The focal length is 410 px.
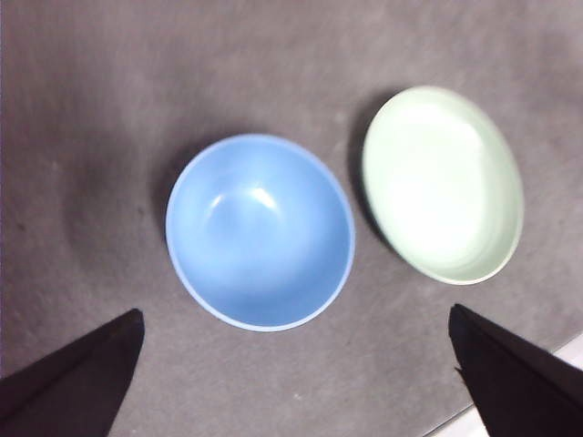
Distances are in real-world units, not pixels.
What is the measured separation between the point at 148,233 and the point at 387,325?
0.719ft

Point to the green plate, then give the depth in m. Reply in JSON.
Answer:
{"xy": [444, 184], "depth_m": 0.433}

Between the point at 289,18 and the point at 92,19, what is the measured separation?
0.175 m

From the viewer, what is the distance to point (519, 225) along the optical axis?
17.17 inches

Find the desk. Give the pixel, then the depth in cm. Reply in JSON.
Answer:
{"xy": [108, 109], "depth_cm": 30.9}

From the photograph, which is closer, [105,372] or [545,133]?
[105,372]

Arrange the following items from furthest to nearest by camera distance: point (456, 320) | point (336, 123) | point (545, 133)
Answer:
point (545, 133), point (336, 123), point (456, 320)

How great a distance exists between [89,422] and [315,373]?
0.258m

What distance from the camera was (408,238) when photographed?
39.7 cm

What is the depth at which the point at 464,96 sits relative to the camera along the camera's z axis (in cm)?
48.4

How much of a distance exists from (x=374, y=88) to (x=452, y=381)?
296mm

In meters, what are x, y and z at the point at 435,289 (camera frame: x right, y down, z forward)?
(0.134, 0.069, 0.405)

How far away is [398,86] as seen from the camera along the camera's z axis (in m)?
0.443

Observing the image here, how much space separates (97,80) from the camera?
311mm

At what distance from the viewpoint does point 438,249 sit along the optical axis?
1.348 ft

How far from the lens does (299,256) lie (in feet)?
1.092

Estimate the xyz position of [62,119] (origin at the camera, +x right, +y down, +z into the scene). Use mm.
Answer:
(-167, -70, 294)

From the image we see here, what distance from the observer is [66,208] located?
0.929ft

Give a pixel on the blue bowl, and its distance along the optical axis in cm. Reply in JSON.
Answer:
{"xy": [259, 232], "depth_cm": 33.2}

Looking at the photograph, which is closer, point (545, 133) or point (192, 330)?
point (192, 330)
